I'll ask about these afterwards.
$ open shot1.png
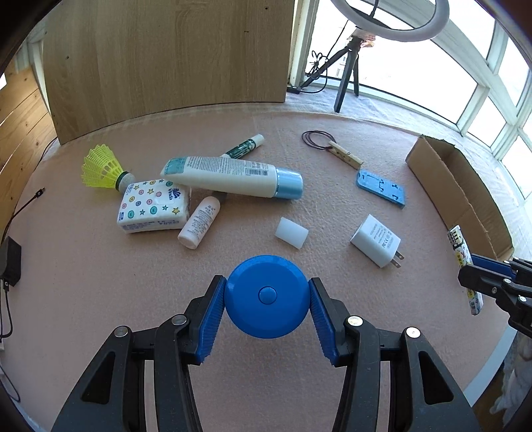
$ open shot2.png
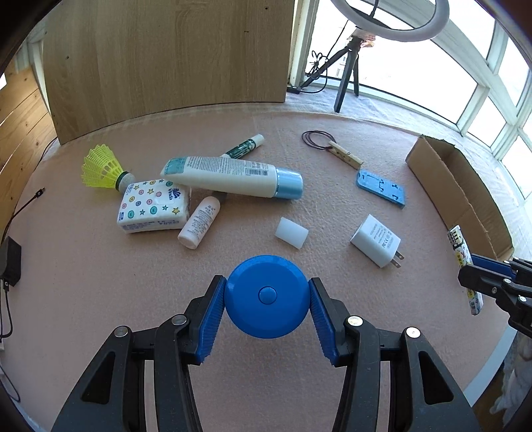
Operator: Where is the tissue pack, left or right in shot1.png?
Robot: left
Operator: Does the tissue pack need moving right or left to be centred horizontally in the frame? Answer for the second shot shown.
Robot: right
